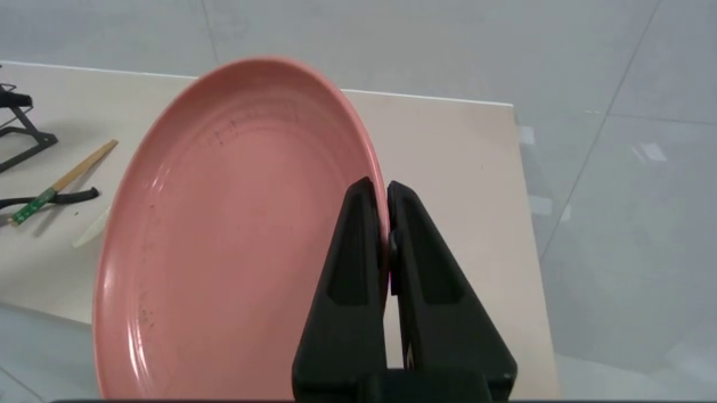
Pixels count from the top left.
- What distance is there between the spot at pixel (x=335, y=131) and the plate located at (x=222, y=248)?
- 7.6 cm
- What's the depth to the plate located at (x=222, y=248)?
- 16.9 cm
- What depth would a depth sensor at the camera report for the spot at pixel (x=263, y=371)?
- 14.1 cm
- what is distance between the spot at pixel (x=216, y=351) and the spot at pixel (x=480, y=68)
- 67.7 cm
- is the spot at pixel (x=294, y=231) more distant from the lens than the spot at pixel (x=596, y=123)
- no
- Work out how far the spot at pixel (x=263, y=371) is from the spot at pixel (x=294, y=231).
- 5.5 cm
